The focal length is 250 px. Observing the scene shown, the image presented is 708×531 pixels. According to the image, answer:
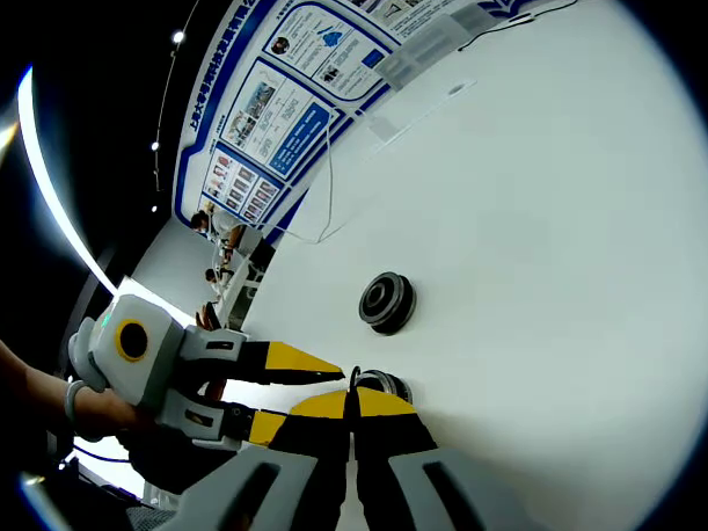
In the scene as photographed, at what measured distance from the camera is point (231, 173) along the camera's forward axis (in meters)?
2.730

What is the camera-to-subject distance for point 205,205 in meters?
3.298

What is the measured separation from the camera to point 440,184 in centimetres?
22.2

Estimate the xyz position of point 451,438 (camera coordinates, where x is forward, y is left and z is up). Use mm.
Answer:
(90, -47, -83)

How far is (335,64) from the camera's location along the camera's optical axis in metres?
1.540

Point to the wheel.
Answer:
(384, 386)

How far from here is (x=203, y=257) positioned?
3.879 m

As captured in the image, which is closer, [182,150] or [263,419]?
[263,419]

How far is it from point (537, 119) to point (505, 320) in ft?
0.619

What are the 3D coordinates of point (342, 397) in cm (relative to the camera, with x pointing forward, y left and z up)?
(9.5, 0.5, -5.6)

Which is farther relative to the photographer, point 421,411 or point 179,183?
point 179,183

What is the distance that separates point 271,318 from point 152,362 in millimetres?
332

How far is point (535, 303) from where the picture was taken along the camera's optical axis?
0.096 m

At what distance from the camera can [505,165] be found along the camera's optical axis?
16.0cm

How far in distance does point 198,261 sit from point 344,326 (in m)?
4.566

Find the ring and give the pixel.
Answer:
[355,375]

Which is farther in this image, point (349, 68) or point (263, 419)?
point (349, 68)

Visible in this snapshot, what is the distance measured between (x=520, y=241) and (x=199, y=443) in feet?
0.742

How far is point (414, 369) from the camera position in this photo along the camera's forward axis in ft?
0.445
